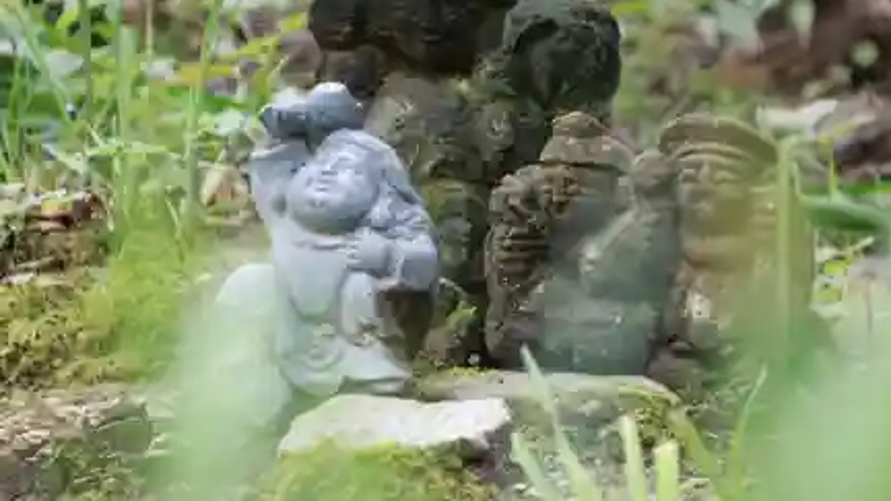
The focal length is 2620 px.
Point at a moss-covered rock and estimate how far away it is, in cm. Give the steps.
Location: (568, 401)
Endpoints: (419, 384), (679, 411)
Span in the image = √((679 − 419)² + (411 − 384)²) = 261 px
Actual span ≈ 14.9 cm
Depth = focal length × actual span / span in the image = 2620 × 14.9 / 261 = 149.6 cm
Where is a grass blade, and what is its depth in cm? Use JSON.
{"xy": [213, 36], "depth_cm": 183.5}
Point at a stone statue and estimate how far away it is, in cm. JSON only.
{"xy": [463, 73], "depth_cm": 169.3}
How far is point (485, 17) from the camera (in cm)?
167.7
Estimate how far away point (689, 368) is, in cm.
152.8
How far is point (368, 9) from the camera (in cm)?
167.0
